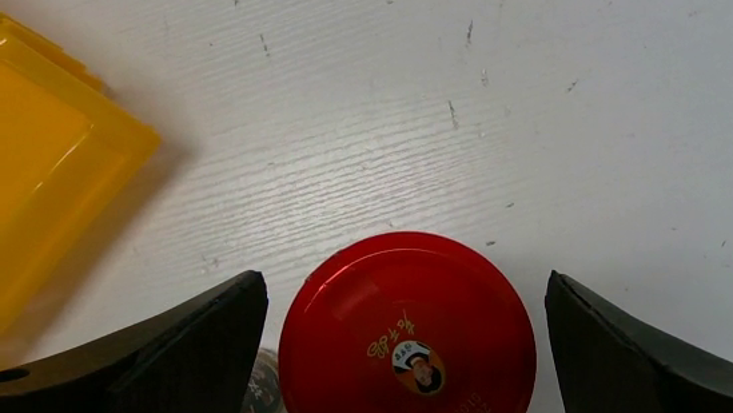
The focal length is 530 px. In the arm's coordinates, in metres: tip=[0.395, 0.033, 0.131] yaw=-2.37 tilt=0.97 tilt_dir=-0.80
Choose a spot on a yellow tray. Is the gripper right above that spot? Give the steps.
Yellow tray: at (72, 146)
Going straight down, the gripper lands at: (405, 285)
Error right in the image ~ -0.146 m
Error up in the image ~ 0.055 m
Image right, in the arm's axes = (cos(yaw), sin(yaw)) = (cos(-2.37), sin(-2.37)) = (-0.717, -0.697)
Image up, in the arm's axes = (-sin(yaw), cos(yaw)) = (0.697, -0.717)
Move = error right * image right + error up * image up = -0.146 * (-0.717, -0.697) + 0.055 * (0.697, -0.717) = (0.143, 0.062) m
New position = tip + move = (0.395, 0.033) + (0.143, 0.062) = (0.538, 0.095) m
Distance to move = sqrt(0.143**2 + 0.062**2) = 0.156 m
Lined up (within 0.02 m)? 0.156 >= 0.02, so no
